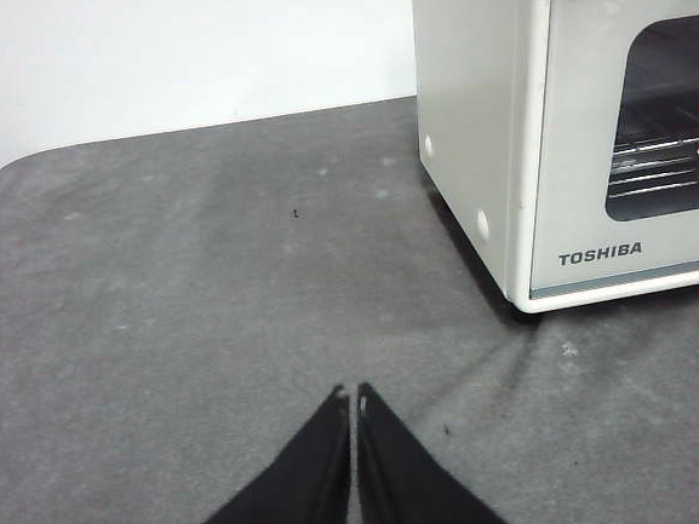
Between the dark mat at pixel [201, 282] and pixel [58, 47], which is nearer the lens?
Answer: The dark mat at pixel [201, 282]
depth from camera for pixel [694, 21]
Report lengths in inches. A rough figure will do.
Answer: About 8 in
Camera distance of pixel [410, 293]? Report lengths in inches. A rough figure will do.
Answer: About 14 in
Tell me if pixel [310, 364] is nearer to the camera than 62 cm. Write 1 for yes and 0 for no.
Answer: 1
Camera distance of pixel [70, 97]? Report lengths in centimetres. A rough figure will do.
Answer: About 66 cm
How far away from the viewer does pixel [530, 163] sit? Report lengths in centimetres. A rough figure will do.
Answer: About 24 cm
